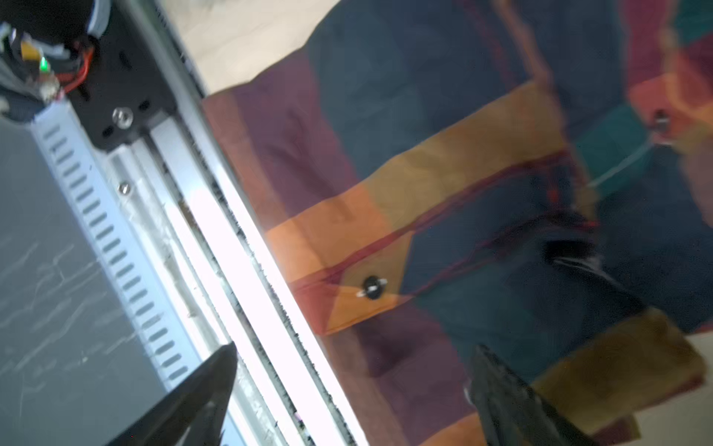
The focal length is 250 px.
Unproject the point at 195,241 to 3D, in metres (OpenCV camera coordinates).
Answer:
(-0.123, 0.015, 0.196)

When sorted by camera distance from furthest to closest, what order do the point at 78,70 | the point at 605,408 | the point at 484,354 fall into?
the point at 78,70, the point at 605,408, the point at 484,354

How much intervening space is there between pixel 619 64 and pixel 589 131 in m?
0.04

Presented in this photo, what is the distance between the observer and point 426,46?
0.13 metres

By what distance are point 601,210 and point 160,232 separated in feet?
0.96

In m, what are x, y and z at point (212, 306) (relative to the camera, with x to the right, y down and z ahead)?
(-0.109, 0.063, 0.196)

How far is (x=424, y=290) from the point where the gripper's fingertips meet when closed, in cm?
6.3

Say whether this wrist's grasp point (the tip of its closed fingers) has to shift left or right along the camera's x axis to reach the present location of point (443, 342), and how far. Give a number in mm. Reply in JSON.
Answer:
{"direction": "right", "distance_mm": 56}

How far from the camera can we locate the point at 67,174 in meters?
0.20

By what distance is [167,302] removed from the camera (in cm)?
19.6

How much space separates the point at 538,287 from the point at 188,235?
246 mm

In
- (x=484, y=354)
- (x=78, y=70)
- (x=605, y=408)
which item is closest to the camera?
(x=484, y=354)

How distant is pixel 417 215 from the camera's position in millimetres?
141

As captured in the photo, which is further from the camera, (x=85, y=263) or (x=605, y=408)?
(x=85, y=263)

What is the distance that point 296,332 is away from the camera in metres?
0.20

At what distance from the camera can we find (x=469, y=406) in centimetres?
15.1

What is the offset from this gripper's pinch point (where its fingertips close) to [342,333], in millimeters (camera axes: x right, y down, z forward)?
(-5, 13, 57)

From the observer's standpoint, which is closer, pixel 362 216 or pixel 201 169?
pixel 362 216

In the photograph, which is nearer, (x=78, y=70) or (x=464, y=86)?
(x=464, y=86)

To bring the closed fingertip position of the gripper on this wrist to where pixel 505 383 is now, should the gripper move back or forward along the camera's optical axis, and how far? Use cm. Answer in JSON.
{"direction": "back", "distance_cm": 2.0}

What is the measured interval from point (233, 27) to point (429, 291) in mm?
224

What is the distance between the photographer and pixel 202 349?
19.5cm

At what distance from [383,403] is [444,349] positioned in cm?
4.8

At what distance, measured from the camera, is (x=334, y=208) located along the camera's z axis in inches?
5.86

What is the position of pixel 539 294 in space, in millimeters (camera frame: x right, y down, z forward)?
(112, 42, 150)

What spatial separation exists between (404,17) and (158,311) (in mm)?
255

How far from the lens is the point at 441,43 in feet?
0.43
